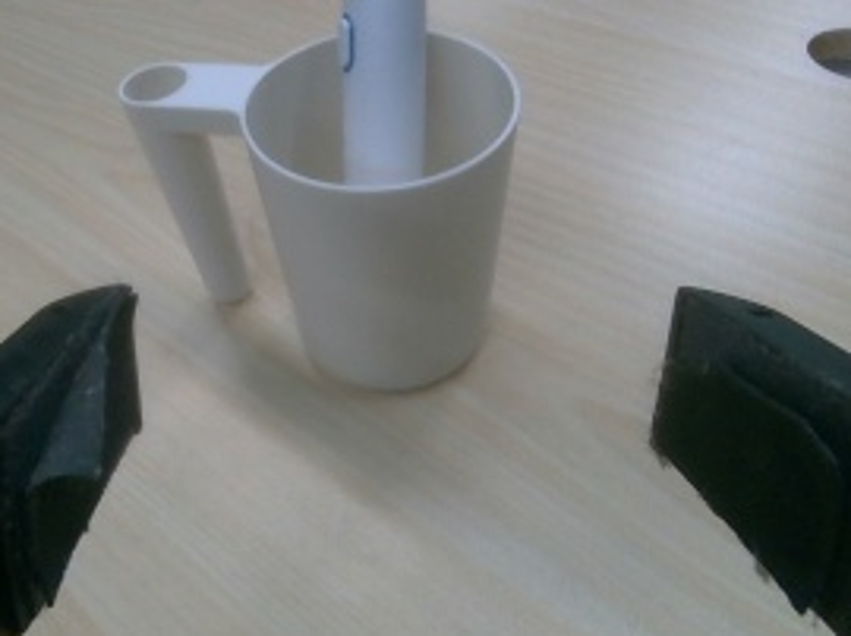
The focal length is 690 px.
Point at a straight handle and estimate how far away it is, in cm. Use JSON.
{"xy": [190, 162], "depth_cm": 21.3}
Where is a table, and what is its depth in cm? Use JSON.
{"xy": [647, 196], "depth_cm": 28.8}
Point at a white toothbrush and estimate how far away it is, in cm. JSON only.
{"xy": [382, 29], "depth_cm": 18.8}
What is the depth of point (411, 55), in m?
0.192
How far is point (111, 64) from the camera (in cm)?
41.0
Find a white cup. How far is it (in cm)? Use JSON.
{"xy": [392, 221], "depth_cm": 17.0}
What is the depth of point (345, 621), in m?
0.193
